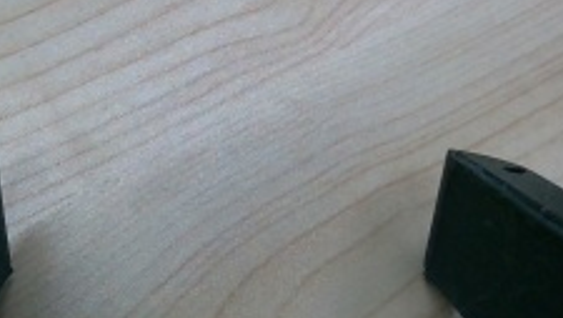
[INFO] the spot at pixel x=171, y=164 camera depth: 106 mm
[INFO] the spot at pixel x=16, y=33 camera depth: 115 mm
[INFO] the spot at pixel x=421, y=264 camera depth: 106 mm
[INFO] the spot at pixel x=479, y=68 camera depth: 132 mm
